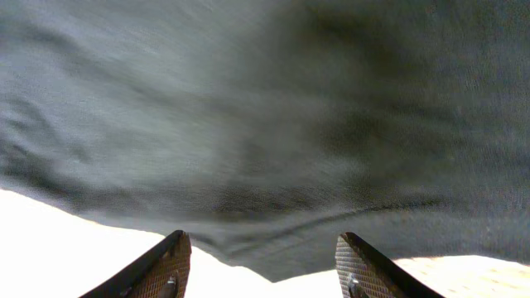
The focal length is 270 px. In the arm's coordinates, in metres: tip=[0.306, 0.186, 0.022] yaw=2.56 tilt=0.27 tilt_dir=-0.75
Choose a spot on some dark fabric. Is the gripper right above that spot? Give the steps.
Dark fabric: at (266, 124)
Spot straight below the gripper: (281, 198)
Offset right in the picture ≈ -0.008 m
Offset up in the picture ≈ 0.034 m
Picture right, in the arm's axes = (cos(yaw), sin(yaw)) = (cos(2.56), sin(2.56)) = (-0.836, 0.549)
Picture up, in the arm's axes = (-sin(yaw), cos(yaw)) = (-0.549, -0.836)
Move = offset right × picture right + offset up × picture up = -0.008 × (-0.836, 0.549) + 0.034 × (-0.549, -0.836) = (-0.012, -0.033) m
Goal = tip + move = (0.306, 0.186) + (-0.012, -0.033) = (0.294, 0.153) m
Length of the move = √((-0.012)² + (-0.033)²) = 0.035 m
Lined up (within 0.02 m)? 0.035 ≥ 0.02, so no
